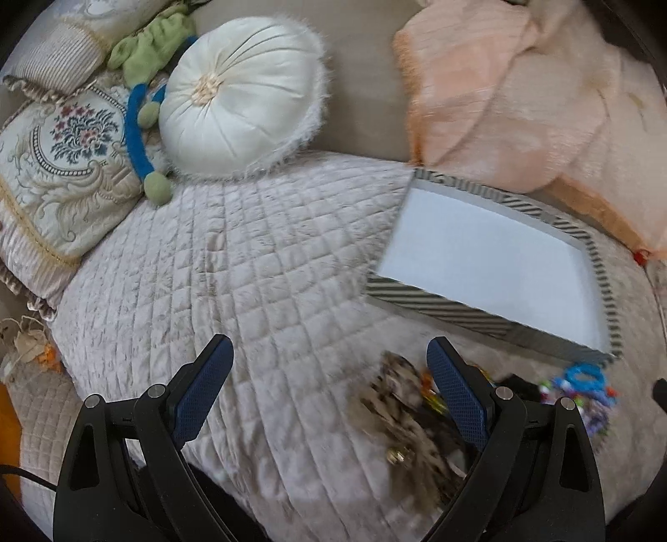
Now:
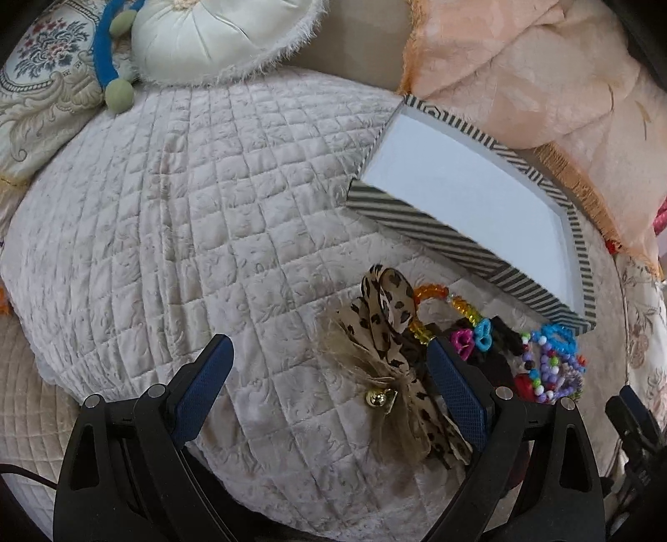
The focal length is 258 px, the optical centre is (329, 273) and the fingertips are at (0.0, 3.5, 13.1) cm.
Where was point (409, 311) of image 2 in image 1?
[417, 386]
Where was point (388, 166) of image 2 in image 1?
[404, 249]
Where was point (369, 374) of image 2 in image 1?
[388, 437]
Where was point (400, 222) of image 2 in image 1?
[416, 304]
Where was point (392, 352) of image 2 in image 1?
[406, 419]
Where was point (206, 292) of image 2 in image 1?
[253, 376]
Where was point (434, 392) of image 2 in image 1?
[446, 453]
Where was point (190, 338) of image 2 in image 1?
[242, 414]
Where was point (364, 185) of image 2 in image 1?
[380, 277]
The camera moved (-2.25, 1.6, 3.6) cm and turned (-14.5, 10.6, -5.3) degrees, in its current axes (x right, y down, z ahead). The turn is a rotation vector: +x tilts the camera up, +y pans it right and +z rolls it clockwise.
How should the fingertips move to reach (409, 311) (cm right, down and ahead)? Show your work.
Match in image 1: (417, 386)
Lens distortion: too large to triangulate
Depth: about 13.8 cm
Right of the camera: about 4.5 cm
Down from the camera: about 2.1 cm
From the fingertips = (right, down, depth) - fingertips = (4.5, 2.1, 13.8) - (0.0, 3.5, 13.1) = (4.5, -1.4, 0.7) cm
Between the fingers? maybe
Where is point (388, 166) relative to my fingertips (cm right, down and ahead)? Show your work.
Match in image 1: (404, 249)
Lens distortion: too large to triangulate
Depth: about 25.0 cm
Right of the camera: about 6.2 cm
Down from the camera: about -11.2 cm
From the fingertips = (right, down, depth) - fingertips = (6.2, -11.2, 25.0) - (0.0, 3.5, 13.1) = (6.2, -14.7, 11.9) cm
Between the fingers? no
